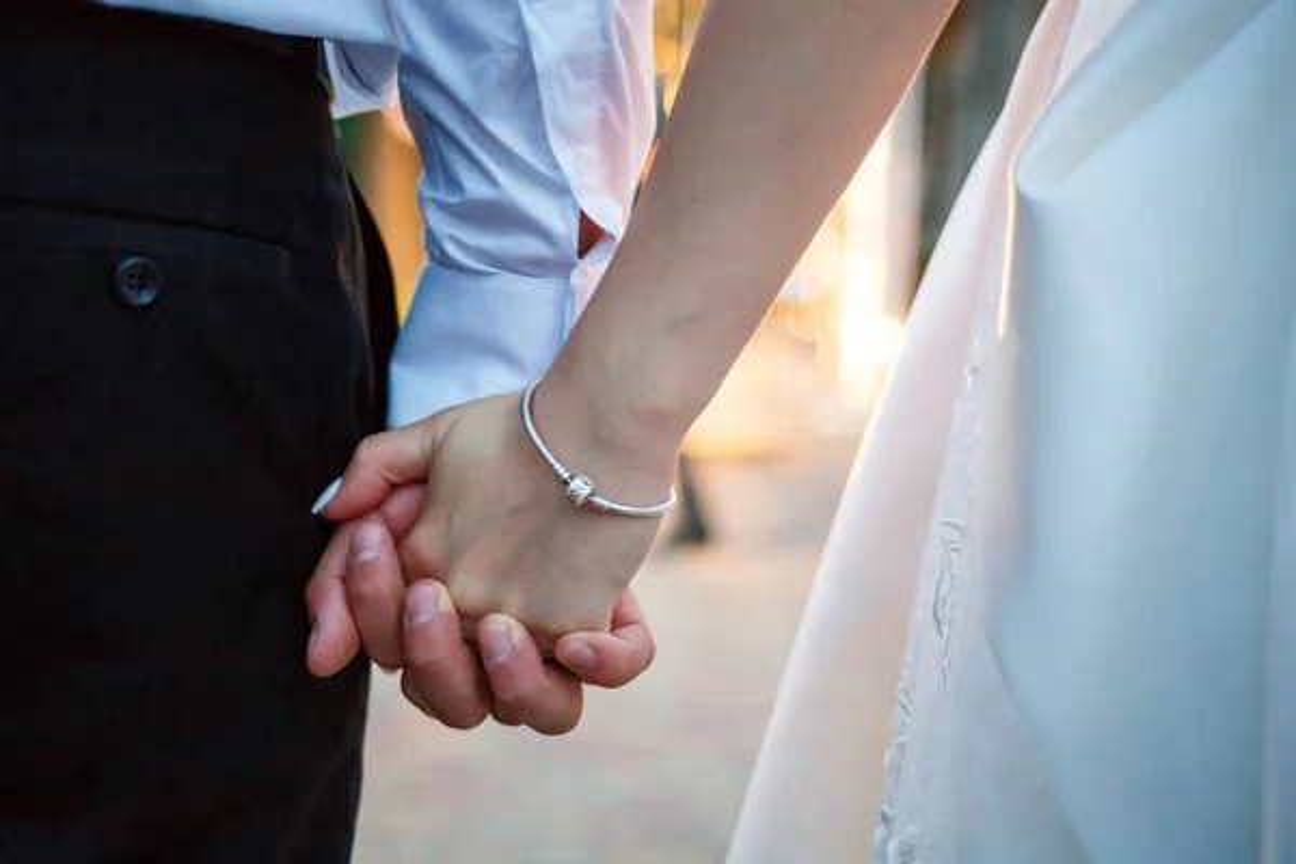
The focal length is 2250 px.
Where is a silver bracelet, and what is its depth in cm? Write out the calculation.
Position in the image: (582, 482)
Opposite edges: (523, 422), (653, 517)
Size in the image = √((653 - 523)² + (517 - 422)²) = 161 px
True size ≈ 6.0 cm
Distance from the camera = focal length · true size / size in the image = 2250 · 6.0 / 161 = 83.9 cm
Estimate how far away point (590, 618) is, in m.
0.86
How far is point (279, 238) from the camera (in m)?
0.83
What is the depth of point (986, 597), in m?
0.75
